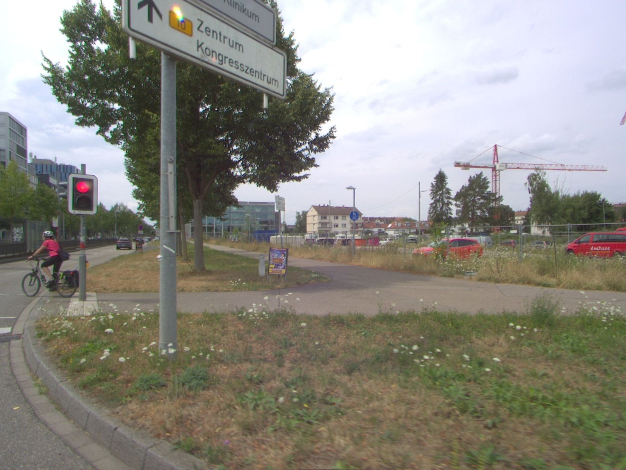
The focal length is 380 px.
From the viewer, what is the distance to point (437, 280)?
45.9ft

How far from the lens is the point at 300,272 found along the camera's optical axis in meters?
17.4

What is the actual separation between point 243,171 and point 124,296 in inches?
220

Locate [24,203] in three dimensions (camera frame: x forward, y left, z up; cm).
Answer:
(3138, 2308, 240)

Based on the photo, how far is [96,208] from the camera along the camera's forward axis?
33.6ft

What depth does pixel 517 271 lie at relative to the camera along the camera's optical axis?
41.3 ft

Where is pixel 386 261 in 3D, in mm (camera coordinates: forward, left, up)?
(19184, -3695, -1302)

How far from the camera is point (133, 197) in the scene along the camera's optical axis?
115 ft

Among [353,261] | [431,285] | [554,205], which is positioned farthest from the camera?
[554,205]

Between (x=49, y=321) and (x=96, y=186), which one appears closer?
(x=49, y=321)

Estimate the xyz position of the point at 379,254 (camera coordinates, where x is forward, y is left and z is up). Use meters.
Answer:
(21.66, -3.78, -1.09)

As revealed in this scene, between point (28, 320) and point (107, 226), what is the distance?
7782 centimetres

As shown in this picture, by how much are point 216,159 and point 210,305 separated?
660 centimetres

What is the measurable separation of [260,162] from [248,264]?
34.0 feet

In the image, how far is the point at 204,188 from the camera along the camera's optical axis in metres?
16.7

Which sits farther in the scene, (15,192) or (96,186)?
(15,192)

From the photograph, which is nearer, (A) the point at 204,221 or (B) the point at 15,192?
(A) the point at 204,221

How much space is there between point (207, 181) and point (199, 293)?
6760mm

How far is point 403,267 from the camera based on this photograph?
17364 mm

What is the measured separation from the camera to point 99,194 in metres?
10.2

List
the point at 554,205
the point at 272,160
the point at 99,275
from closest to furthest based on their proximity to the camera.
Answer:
1. the point at 272,160
2. the point at 99,275
3. the point at 554,205

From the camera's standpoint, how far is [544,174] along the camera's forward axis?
6516 centimetres

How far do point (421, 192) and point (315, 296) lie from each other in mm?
47527
